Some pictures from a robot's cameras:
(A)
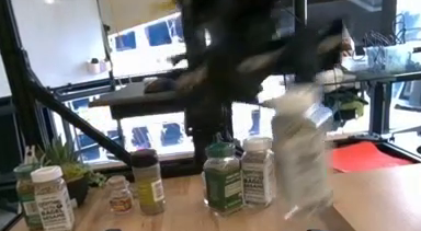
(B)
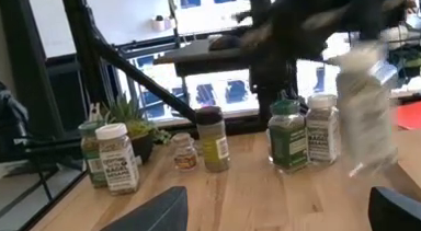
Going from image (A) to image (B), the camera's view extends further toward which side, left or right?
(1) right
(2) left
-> 2
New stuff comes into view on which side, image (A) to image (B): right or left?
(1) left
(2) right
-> 1
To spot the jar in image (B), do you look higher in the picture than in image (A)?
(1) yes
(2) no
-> 1
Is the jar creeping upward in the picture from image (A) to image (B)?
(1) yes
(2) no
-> 1
